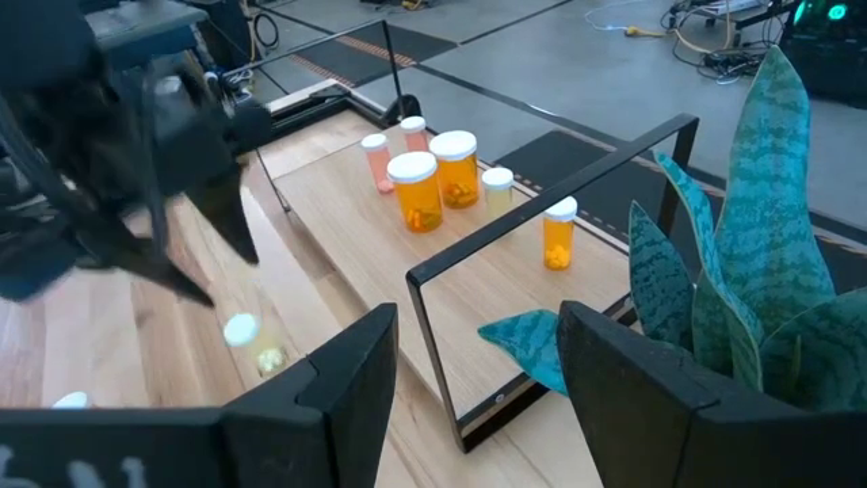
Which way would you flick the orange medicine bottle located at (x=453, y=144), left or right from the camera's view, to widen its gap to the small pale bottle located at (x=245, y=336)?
Right.
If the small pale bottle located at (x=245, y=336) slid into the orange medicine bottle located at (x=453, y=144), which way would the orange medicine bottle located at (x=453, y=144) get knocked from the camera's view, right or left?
Right.
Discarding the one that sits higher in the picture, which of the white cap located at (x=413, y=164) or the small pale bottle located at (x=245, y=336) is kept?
The small pale bottle.
